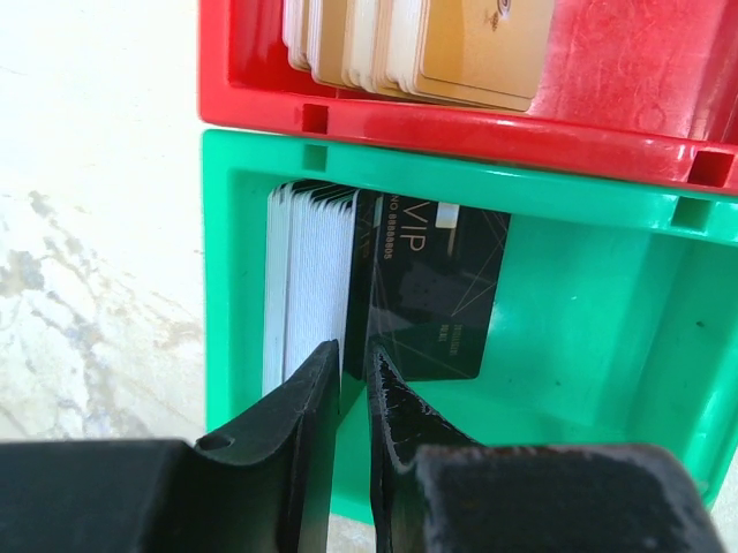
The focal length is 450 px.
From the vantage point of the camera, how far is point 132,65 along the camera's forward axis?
0.213 meters

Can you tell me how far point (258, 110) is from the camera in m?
0.122

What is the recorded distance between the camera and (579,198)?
105 millimetres

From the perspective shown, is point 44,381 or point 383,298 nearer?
point 383,298

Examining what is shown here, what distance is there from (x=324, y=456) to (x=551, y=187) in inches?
3.25

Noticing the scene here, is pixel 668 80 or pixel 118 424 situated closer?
pixel 668 80

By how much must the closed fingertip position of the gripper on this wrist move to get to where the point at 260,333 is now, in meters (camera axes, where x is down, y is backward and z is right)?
(-0.006, -0.010, -0.033)

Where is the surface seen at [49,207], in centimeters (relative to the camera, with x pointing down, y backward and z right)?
(-4.1, -25.3, -18.7)

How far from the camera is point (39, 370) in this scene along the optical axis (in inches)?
11.67

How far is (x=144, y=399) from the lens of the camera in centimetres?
27.7

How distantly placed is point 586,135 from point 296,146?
0.239 feet

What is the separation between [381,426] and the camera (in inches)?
3.23

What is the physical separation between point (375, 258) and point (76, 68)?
18.7 cm

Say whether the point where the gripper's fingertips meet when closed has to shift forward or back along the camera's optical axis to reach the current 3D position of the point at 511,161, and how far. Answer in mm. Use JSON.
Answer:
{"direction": "back", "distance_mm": 39}

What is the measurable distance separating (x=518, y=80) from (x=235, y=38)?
0.097 meters

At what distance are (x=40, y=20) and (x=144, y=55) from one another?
6.0 centimetres

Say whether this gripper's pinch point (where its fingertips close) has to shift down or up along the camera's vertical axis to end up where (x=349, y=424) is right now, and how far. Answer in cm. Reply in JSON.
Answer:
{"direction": "down", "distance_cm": 3.3}

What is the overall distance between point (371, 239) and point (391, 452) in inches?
4.00

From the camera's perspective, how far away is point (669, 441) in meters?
0.167

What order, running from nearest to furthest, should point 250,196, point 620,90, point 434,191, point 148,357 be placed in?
point 434,191 < point 250,196 < point 620,90 < point 148,357

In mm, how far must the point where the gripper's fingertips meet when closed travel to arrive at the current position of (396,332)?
39

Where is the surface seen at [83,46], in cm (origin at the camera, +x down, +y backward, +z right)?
(-11.4, -21.8, -14.3)

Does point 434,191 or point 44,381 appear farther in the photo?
point 44,381

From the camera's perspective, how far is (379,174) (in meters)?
0.119

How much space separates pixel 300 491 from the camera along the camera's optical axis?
0.228 feet

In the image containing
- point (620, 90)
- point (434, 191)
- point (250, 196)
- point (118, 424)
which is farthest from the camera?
point (118, 424)

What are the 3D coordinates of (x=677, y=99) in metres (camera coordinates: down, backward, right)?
(-0.064, -0.157, 0.107)
